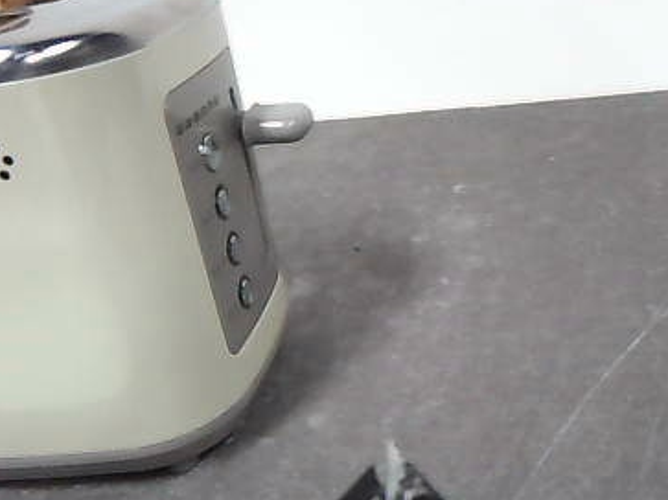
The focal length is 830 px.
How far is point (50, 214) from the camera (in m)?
0.286
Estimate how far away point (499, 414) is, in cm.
36.6
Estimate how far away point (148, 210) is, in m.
0.299
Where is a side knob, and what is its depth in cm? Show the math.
Position in the image: (276, 120)
Edge pixels: (241, 125), (313, 121)
Size in pixels = √((313 − 241)² + (125 − 121)²) = 72 px
Physical size ≈ 3.1 cm
Distance = focal length × physical size / size in pixels = 830 × 3.1 / 72 = 35.7 cm
